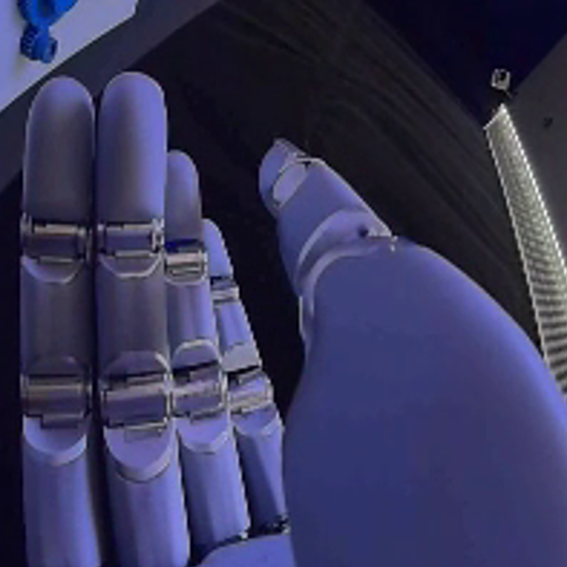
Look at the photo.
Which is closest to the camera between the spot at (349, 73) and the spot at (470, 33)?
The spot at (349, 73)
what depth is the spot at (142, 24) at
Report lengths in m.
About 0.41 m
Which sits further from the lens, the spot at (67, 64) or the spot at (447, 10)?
The spot at (447, 10)
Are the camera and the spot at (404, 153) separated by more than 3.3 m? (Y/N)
N
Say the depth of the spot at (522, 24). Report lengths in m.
About 2.26 m
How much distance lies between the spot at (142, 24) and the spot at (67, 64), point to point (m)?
About 0.14 m
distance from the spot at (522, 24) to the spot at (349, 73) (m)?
About 1.74 m
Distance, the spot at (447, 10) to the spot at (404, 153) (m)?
About 1.56 m
